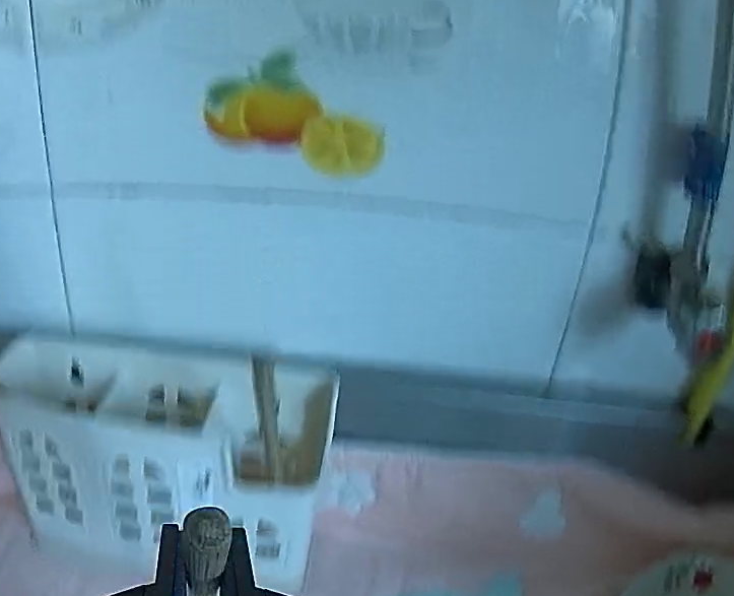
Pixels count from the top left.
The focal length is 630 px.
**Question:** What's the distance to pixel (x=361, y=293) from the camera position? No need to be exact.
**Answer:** 39cm

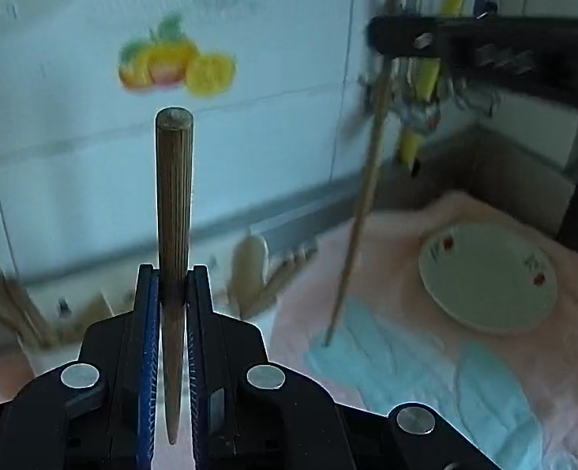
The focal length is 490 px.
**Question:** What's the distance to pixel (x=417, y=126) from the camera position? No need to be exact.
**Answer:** 47cm

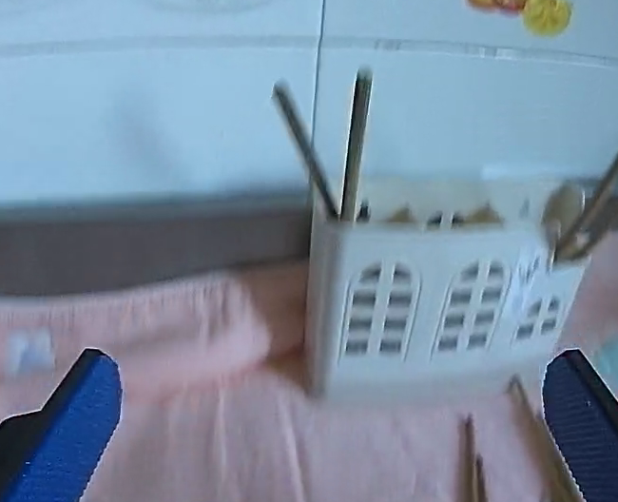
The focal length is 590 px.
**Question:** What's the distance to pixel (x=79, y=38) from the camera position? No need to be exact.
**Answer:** 33cm

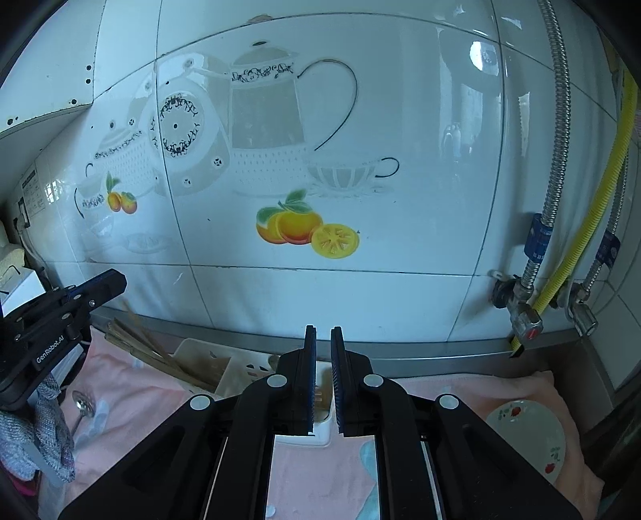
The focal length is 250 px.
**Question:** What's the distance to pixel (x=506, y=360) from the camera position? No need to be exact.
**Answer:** 27cm

